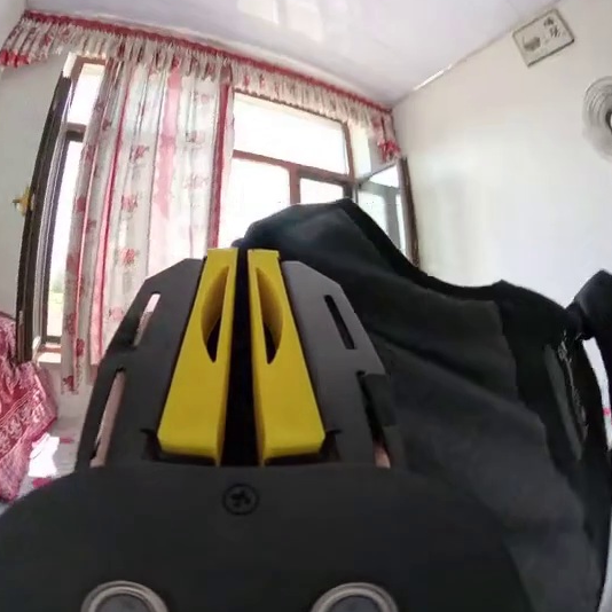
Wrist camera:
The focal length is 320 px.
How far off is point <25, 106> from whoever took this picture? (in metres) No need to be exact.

1.37 metres

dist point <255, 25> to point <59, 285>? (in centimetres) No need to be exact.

271 centimetres

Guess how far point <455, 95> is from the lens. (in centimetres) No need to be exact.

262 centimetres

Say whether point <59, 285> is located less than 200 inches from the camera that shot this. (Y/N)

Y

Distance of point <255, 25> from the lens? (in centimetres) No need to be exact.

209 centimetres

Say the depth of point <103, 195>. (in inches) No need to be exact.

74 inches

